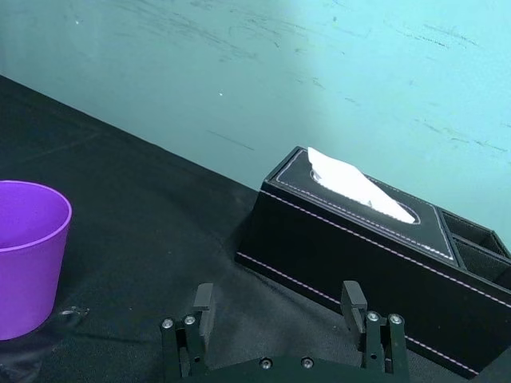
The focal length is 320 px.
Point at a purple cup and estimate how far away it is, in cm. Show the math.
Location: (34, 211)
Edges: (35, 183), (35, 328)
Size in pixels = 328 - 183 = 145 px
True size ≈ 9.2 cm
Distance = focal length × true size / size in pixels = 320 × 9.2 / 145 = 20.3 cm
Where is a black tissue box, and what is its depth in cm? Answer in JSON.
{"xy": [437, 270], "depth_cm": 24.6}
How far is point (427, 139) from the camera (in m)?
0.58
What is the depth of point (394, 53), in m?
0.55
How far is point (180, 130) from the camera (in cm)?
75.1
